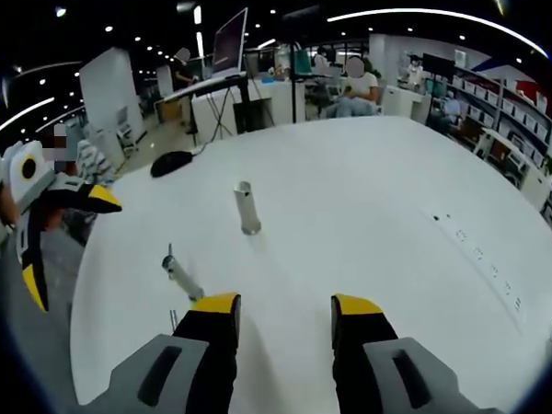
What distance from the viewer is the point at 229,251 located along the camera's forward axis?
0.22m

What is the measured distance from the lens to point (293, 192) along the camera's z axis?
0.30 m

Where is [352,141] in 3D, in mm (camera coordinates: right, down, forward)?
(196, -170, 454)

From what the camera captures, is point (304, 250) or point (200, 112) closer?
point (304, 250)

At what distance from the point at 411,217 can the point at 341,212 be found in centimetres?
11.1

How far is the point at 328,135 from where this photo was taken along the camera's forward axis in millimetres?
486

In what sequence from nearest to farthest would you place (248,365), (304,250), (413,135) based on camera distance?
1. (248,365)
2. (304,250)
3. (413,135)

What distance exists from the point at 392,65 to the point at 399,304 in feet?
18.66

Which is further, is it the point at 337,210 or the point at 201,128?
the point at 201,128

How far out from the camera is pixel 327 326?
147mm

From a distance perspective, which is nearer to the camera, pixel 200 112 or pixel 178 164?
pixel 178 164

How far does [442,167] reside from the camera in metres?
0.35

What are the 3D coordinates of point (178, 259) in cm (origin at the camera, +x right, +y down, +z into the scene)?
(-12.3, 6.5, 21.6)

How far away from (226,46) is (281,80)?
1638 mm

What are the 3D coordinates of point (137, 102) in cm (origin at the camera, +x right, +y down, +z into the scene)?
(-317.8, -240.4, 314.5)

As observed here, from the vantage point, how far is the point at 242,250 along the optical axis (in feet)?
0.73

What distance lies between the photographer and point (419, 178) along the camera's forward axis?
12.33 inches

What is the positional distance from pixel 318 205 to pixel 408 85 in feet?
14.86

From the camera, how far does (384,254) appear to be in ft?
0.65

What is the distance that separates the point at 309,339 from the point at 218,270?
12.1cm

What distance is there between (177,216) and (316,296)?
0.23 meters

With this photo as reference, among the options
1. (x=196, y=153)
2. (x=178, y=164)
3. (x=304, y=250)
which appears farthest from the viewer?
(x=196, y=153)

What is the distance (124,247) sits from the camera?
23.3cm
